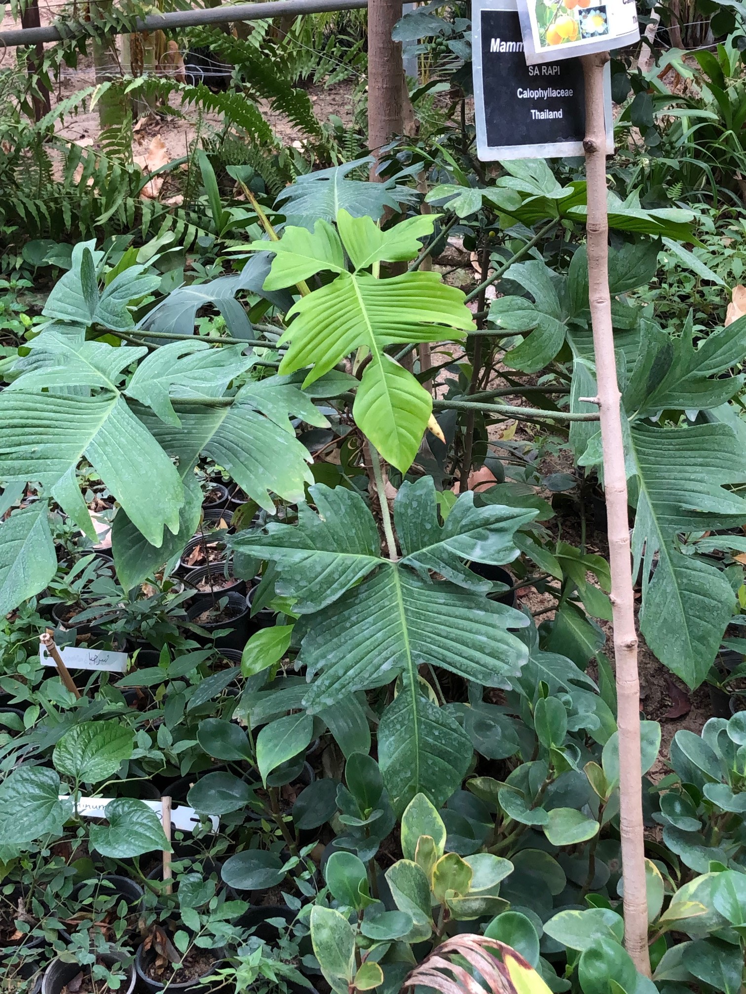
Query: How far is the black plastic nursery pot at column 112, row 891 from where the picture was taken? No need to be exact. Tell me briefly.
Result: Roughly 1.4 m.
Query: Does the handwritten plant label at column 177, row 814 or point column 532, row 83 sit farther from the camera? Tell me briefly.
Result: Probably the handwritten plant label at column 177, row 814.
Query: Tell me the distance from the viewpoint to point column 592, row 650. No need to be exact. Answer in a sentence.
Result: It's 1.5 m away.
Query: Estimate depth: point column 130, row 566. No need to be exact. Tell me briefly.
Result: Around 1.2 m.
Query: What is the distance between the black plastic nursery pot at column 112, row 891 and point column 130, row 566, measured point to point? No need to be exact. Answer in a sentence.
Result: They're about 0.5 m apart.
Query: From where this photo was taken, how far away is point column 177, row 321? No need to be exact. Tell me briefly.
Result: 1.5 m, roughly.
